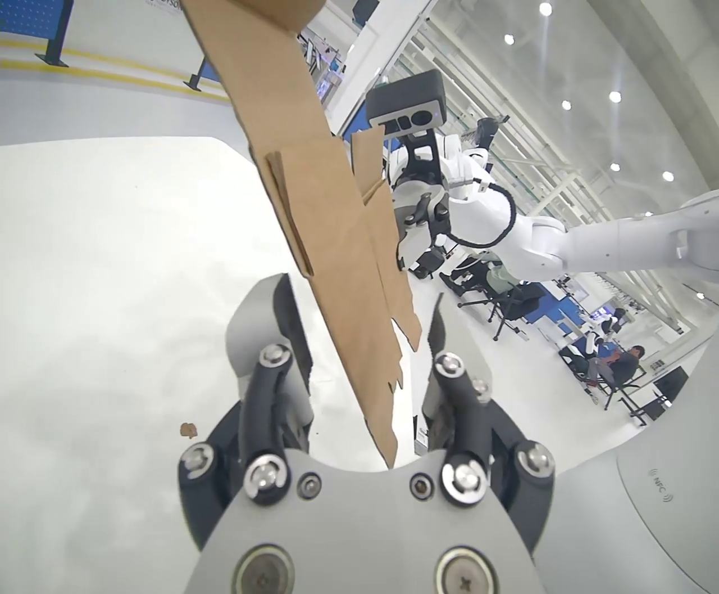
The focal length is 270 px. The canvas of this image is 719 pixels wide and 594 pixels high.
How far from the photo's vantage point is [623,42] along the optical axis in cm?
303.4

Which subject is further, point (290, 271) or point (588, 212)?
point (588, 212)

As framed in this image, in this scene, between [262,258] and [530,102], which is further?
[530,102]

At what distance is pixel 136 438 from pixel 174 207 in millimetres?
306

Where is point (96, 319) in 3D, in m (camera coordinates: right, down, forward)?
(-0.225, 0.019, 0.211)

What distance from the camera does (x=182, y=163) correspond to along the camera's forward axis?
17.50 inches

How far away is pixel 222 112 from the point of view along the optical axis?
103.12 inches

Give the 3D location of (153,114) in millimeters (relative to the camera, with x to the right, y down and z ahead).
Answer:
(-1474, -1261, 1741)

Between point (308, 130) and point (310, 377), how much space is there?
0.897 feet

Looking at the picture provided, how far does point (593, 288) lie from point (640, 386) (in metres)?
1.887

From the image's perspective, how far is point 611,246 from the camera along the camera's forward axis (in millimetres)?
393

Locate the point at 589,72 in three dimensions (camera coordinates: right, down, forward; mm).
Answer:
(3398, -3417, 3674)

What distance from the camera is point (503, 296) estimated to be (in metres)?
3.123

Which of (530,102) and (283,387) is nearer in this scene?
(283,387)

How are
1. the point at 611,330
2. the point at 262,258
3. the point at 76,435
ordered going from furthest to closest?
the point at 611,330 → the point at 262,258 → the point at 76,435

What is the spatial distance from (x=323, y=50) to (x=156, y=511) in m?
5.537

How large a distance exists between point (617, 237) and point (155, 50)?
10.633ft

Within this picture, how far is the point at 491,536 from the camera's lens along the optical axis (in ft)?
0.159

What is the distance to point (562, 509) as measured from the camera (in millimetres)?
349

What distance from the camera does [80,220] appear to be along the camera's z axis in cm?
25.5

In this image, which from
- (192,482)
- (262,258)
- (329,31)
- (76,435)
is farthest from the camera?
(329,31)

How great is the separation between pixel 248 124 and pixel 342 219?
54mm

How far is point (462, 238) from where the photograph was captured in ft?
1.230
